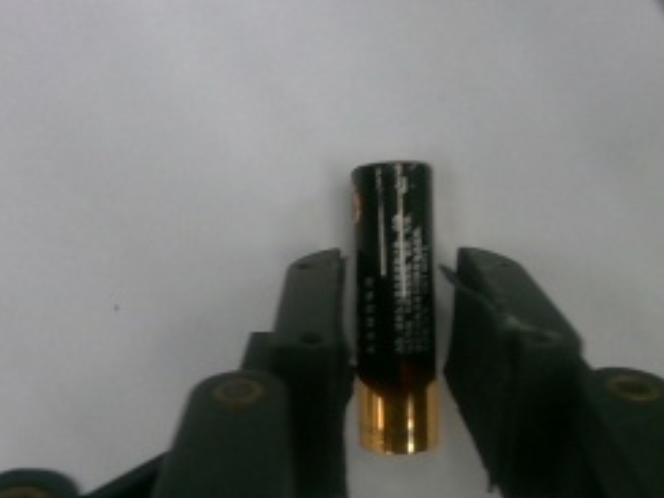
The black battery — how long is it, in inches?
Answer:
Around 1.9 in, longest side.
For my lab report, what is the width of the black battery, in inches?
Answer:
It's about 0.4 in across.
What's the z-distance of the black battery from the camera, in inches?
Answer:
Looks like 3.4 in.
